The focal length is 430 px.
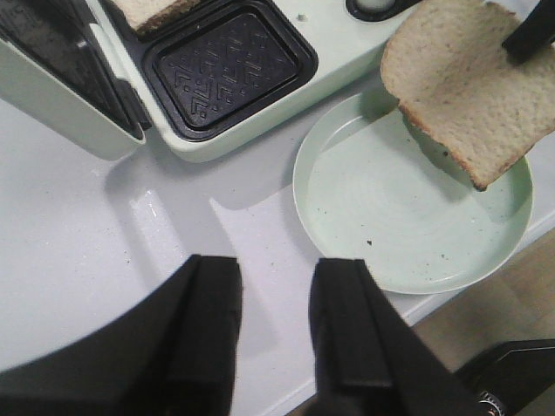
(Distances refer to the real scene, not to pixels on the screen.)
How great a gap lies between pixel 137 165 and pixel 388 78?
24.3 centimetres

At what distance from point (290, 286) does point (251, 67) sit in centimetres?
18.8

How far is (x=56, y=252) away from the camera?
390 mm

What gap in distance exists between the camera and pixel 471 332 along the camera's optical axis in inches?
41.45

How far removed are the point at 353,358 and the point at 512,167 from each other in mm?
327

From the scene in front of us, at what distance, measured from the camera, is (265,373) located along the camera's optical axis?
32.7cm

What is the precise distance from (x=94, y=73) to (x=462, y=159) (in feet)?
0.919

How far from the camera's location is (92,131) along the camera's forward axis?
268 millimetres

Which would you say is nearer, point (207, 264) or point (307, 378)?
point (207, 264)

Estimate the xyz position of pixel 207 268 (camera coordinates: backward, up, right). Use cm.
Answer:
(-11.0, -1.5, -1.8)

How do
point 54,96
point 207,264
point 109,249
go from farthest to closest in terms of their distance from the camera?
point 109,249
point 54,96
point 207,264

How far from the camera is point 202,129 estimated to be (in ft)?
1.138

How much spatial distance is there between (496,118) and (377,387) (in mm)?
291

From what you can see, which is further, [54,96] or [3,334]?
[3,334]

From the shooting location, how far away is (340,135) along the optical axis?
38.7 cm

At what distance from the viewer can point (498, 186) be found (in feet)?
1.147

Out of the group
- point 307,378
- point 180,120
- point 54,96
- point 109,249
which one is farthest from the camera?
point 109,249

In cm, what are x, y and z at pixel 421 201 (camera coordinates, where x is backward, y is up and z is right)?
(-35.5, 0.5, 11.8)

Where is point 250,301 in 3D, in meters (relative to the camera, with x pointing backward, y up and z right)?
(-0.350, -0.075, -0.022)

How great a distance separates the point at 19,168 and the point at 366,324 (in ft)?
1.456

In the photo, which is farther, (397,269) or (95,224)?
(95,224)

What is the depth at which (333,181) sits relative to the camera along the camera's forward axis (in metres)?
0.372

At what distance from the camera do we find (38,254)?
391mm
